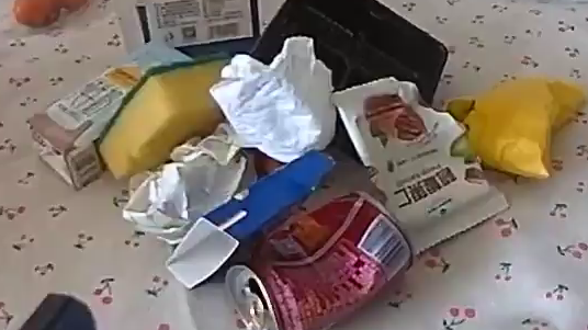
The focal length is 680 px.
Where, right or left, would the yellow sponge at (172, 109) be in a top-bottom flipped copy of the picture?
left

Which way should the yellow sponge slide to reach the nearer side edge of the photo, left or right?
left

